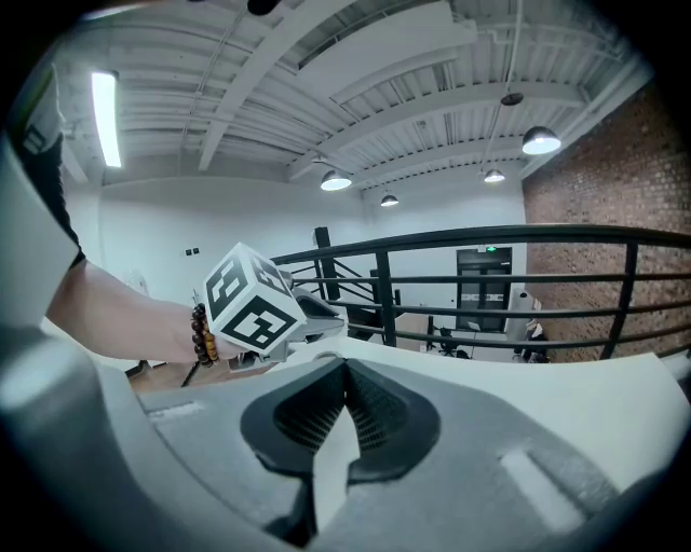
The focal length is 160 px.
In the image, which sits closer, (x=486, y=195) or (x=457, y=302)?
(x=486, y=195)

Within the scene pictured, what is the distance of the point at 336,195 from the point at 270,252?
285.1 cm

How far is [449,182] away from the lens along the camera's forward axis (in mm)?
4635

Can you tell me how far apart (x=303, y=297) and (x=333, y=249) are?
2.819 feet

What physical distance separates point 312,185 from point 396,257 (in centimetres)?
416.9

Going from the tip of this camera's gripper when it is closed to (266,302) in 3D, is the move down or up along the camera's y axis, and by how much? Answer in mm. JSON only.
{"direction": "up", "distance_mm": 32}

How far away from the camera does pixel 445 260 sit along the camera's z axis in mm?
5607

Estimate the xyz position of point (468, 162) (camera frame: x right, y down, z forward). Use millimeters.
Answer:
(4029, -3810, 3944)

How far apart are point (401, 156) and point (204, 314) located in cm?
507.3

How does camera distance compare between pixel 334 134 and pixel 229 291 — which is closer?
pixel 229 291

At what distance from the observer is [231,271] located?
0.133m

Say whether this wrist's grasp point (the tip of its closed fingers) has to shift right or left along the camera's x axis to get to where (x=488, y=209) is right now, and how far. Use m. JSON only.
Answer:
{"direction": "right", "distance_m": 4.860}

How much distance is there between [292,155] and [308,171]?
3.126 ft

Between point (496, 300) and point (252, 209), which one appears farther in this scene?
point (496, 300)

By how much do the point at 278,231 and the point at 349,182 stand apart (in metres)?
1.804

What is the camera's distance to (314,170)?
386.3cm

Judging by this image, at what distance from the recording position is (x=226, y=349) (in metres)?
0.164

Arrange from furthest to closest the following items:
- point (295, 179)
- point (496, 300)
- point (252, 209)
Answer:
point (496, 300), point (295, 179), point (252, 209)

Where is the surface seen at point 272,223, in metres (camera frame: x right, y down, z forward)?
(-1.540, -1.155, 3.212)

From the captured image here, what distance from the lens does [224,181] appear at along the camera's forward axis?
2338 millimetres

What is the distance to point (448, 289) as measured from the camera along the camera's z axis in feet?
19.236

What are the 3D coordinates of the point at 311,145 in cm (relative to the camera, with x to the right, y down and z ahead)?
(-67.0, -264.9, 269.0)

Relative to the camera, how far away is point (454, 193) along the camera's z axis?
468.6 cm

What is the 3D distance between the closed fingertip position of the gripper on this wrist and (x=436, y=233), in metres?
0.799

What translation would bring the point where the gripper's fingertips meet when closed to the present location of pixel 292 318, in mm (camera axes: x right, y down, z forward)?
(-44, -14, 44)

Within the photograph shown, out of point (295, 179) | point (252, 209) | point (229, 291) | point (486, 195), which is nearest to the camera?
point (229, 291)

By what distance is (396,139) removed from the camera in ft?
9.296
